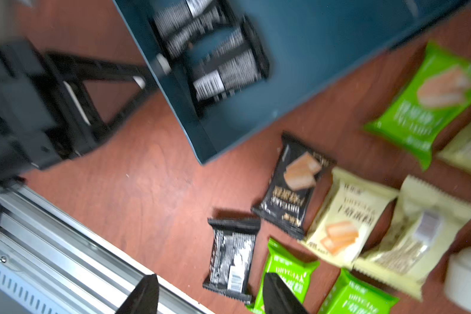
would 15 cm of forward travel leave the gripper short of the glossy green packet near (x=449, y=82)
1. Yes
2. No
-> 2.
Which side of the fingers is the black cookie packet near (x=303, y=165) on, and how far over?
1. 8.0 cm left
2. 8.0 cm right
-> 2.
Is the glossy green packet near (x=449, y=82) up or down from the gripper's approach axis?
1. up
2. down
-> 1.
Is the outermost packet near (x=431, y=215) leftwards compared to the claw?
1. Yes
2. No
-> 2.
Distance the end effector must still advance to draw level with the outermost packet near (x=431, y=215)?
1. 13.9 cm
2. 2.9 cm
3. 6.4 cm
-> 3.
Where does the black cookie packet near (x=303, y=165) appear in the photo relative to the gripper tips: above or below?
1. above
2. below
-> 1.
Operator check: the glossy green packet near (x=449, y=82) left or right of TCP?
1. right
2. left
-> 1.
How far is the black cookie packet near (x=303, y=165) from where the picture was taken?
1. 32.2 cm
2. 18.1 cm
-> 2.
